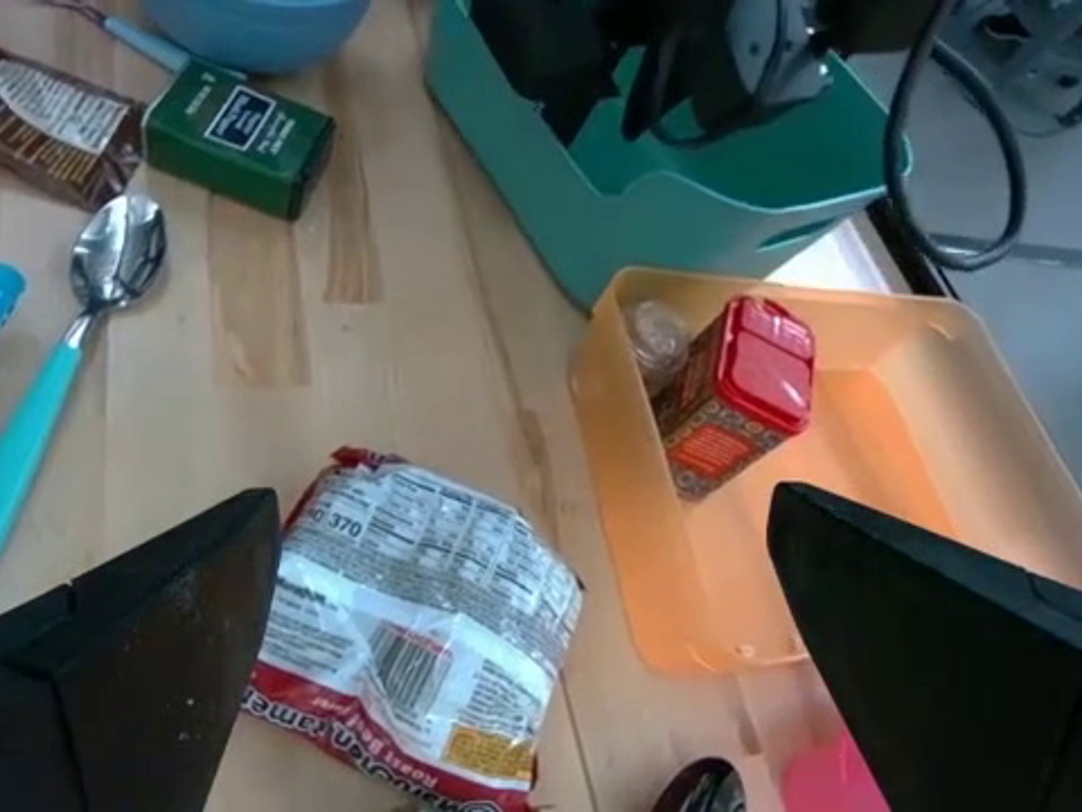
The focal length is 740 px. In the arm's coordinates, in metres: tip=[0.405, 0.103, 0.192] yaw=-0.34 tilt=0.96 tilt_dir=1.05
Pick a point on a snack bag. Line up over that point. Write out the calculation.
Snack bag: at (400, 621)
Spot straight below the gripper: (376, 724)
Error right in the picture ≈ 0.005 m
Error up in the picture ≈ 0.033 m
Picture right, in the arm's axes = (cos(yaw), sin(yaw)) = (cos(-0.34), sin(-0.34)) = (0.943, -0.333)
Picture up, in the arm's axes = (-sin(yaw), cos(yaw)) = (0.333, 0.943)
Move = error right × picture right + error up × picture up = 0.005 × (0.943, -0.333) + 0.033 × (0.333, 0.943) = (0.016, 0.029) m
New position = tip + move = (0.405, 0.103) + (0.016, 0.029) = (0.421, 0.132) m
Distance to move = √(0.016² + 0.029²) = 0.033 m
Lined up already (within 0.02 m)? 0.033 ≥ 0.02, so no
